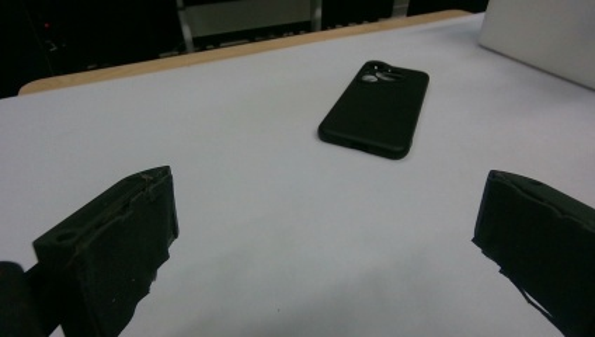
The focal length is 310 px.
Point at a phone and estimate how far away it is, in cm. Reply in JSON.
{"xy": [368, 124], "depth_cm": 26.3}
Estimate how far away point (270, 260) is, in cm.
17.5
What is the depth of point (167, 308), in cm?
15.4
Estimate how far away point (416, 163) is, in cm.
24.0
